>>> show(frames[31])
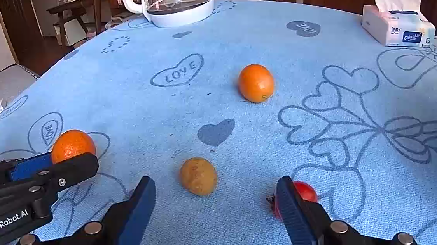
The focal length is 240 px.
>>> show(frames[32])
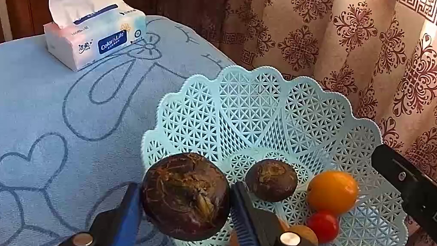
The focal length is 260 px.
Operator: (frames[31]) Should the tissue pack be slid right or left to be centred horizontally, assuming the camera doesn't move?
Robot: Left.
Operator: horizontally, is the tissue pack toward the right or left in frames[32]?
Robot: Left.
